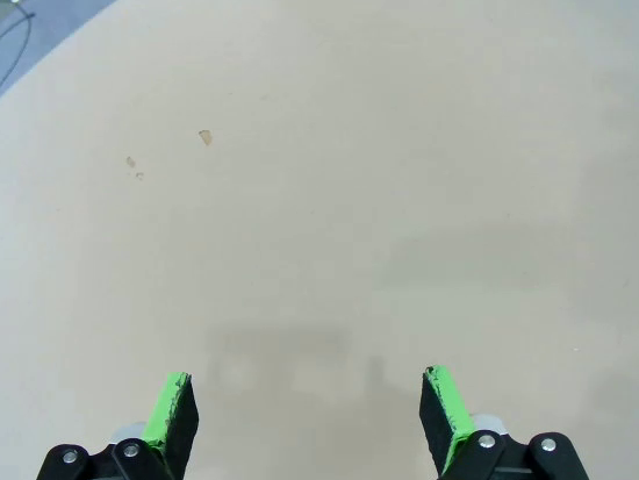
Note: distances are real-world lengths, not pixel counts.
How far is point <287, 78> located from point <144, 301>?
7.1in.
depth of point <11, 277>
10.7in.
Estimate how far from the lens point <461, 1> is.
11.1in.
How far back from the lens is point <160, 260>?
10.4in.
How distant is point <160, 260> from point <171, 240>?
0.6in.
